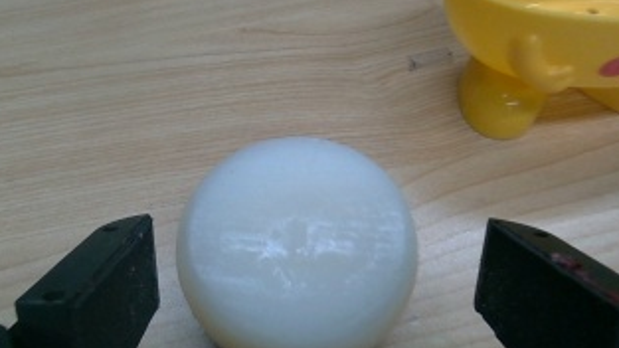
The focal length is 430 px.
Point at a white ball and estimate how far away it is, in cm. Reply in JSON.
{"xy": [297, 244], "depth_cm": 10.7}
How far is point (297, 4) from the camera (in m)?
0.21
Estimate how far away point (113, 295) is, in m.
0.07
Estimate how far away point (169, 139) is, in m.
0.17
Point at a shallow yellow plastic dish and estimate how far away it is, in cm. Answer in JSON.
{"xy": [596, 36], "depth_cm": 12.2}
